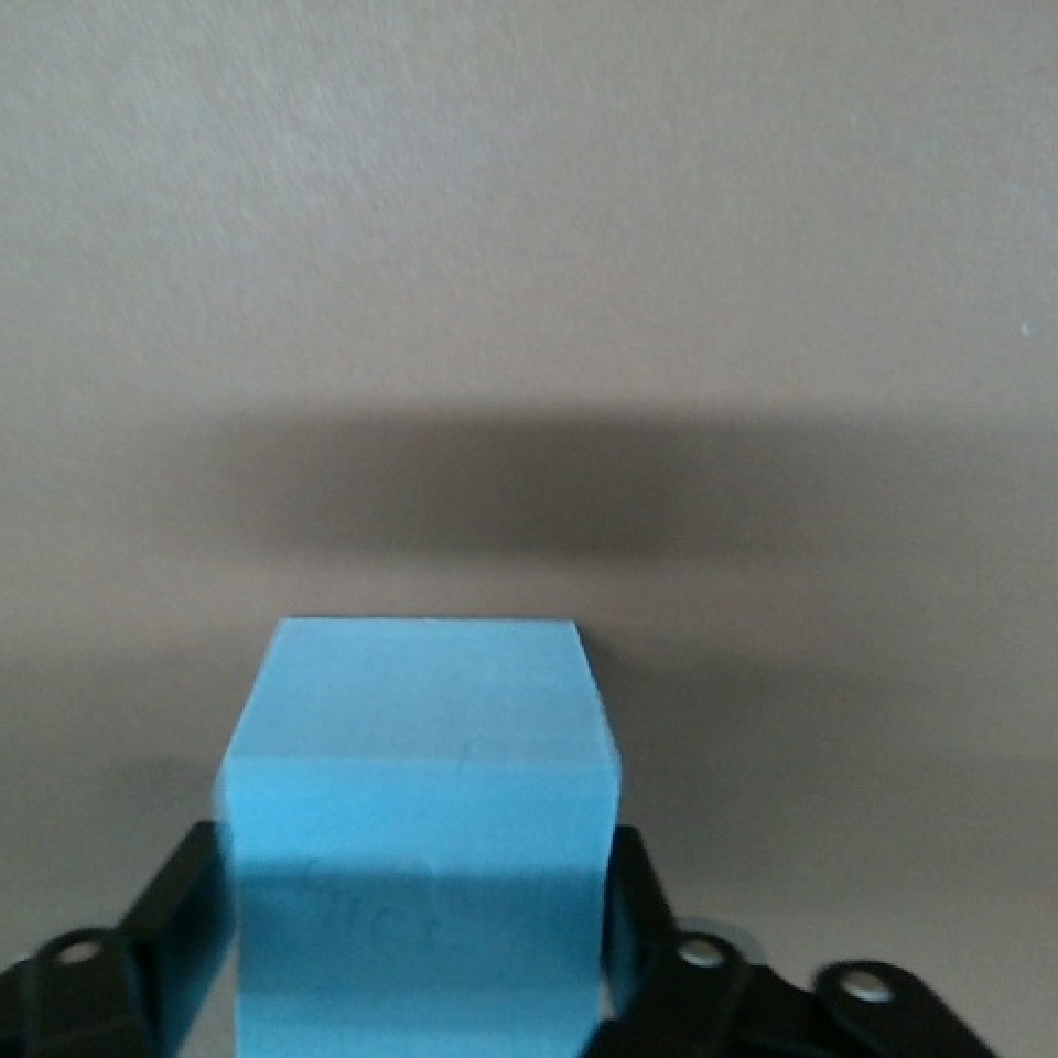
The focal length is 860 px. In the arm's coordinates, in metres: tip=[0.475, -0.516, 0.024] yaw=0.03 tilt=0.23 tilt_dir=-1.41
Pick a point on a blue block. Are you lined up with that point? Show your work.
Blue block: pixel (415, 829)
Spot straight below the gripper: (416, 861)
Gap right in the image ≈ 0.002 m
Gap up in the image ≈ 0.027 m
Image right, in the arm's axes = (cos(yaw), sin(yaw)) = (cos(0.03), sin(0.03)) = (1.000, 0.030)
Image up, in the arm's axes = (-sin(yaw), cos(yaw)) = (-0.030, 1.000)
Move = gap right × image right + gap up × image up = 0.002 × (1.000, 0.030) + 0.027 × (-0.030, 1.000) = (0.001, 0.027) m
Target = tip + move = (0.475, -0.516) + (0.001, 0.027) = (0.476, -0.489) m
Distance to move = √(0.001² + 0.027²) = 0.027 m
Lined up (within 0.02 m)? 0.027 ≥ 0.02, so no
